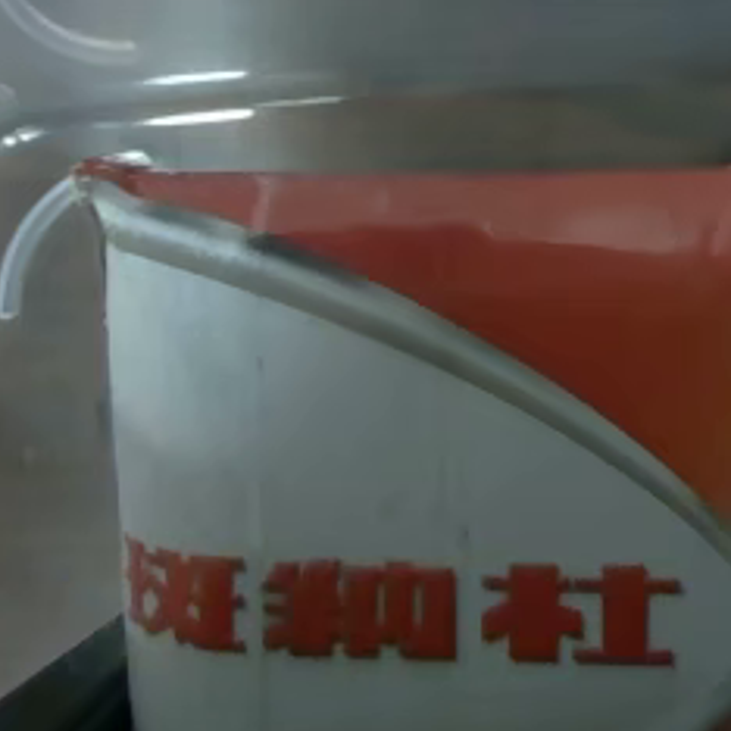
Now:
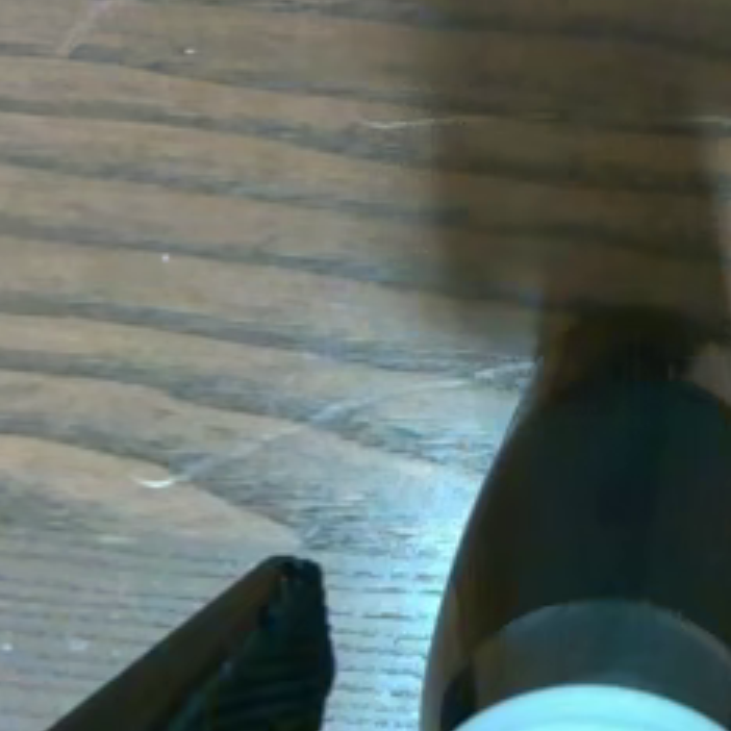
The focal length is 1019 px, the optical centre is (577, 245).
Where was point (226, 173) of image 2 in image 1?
out of view
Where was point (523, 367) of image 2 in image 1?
out of view
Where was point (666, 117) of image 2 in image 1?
out of view
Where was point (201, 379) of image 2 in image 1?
out of view
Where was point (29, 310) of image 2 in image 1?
out of view
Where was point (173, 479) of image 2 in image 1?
out of view
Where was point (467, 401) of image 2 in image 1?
out of view
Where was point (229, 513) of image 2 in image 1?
out of view
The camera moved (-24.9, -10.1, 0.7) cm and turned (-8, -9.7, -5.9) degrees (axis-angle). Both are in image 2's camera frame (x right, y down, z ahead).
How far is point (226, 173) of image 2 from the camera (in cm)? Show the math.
Same point in image 1: out of view, so can't triangulate
Depth by eye ~ 15.8 cm
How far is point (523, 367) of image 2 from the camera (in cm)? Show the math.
Same point in image 1: out of view, so can't triangulate
Depth by eye ~ 15.8 cm
